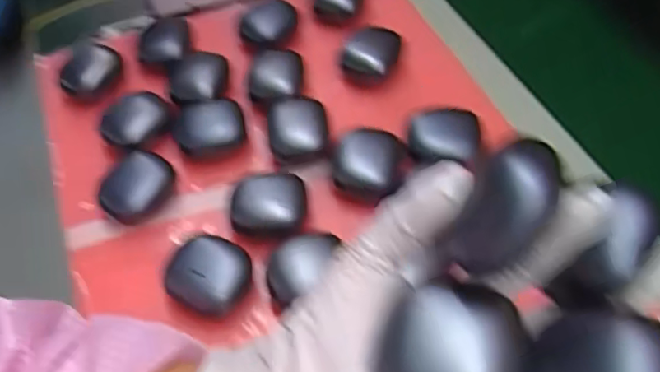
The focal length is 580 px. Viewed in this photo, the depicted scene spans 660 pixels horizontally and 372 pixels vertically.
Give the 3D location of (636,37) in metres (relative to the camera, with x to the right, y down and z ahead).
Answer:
(0.713, -0.347, 1.407)

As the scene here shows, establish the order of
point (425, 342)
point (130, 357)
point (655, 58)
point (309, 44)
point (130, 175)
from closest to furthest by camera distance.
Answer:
point (425, 342)
point (130, 357)
point (130, 175)
point (309, 44)
point (655, 58)

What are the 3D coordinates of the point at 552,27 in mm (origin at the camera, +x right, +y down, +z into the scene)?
(532, -380, 1432)

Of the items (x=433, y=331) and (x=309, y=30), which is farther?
(x=309, y=30)

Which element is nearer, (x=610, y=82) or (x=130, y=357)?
(x=130, y=357)

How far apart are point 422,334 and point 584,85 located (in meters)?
1.498

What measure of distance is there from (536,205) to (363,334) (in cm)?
7.8

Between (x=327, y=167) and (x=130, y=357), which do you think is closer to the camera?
(x=130, y=357)

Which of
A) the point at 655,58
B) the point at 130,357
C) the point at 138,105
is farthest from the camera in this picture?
the point at 655,58

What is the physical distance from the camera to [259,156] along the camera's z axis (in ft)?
1.530

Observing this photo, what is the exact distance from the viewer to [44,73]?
52.1cm

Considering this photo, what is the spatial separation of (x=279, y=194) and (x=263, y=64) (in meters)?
0.145

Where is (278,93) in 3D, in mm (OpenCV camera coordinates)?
(-42, -75, 465)

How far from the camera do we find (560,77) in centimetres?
154.8

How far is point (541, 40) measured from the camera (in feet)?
4.828

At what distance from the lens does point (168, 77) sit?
497 mm

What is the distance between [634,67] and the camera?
148.4 centimetres

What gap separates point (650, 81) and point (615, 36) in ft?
0.523

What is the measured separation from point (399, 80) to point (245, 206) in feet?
0.598

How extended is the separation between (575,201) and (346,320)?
3.60 inches

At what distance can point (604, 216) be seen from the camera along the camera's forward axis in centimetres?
20.5

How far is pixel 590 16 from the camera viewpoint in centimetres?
139.2

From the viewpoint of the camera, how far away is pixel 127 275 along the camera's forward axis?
39.0cm
